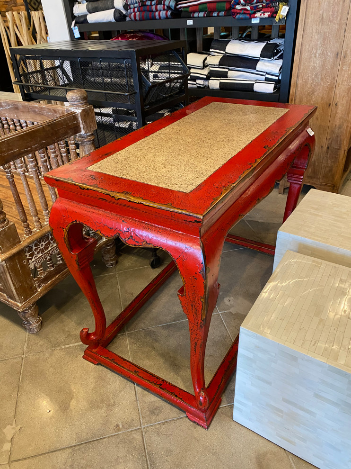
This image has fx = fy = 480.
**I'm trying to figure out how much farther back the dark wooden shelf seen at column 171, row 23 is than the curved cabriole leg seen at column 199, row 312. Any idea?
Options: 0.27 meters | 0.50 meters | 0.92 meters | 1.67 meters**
1.67 meters

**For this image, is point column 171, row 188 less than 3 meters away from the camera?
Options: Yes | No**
Yes

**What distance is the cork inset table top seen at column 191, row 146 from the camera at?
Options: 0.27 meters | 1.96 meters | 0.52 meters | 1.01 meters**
1.96 meters

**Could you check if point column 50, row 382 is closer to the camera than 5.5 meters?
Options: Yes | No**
Yes

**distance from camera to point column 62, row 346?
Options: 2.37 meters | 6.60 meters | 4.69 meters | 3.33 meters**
2.37 meters

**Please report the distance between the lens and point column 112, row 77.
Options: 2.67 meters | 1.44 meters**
2.67 meters

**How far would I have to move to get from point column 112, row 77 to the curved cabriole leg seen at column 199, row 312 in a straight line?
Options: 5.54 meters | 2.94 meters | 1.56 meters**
1.56 meters

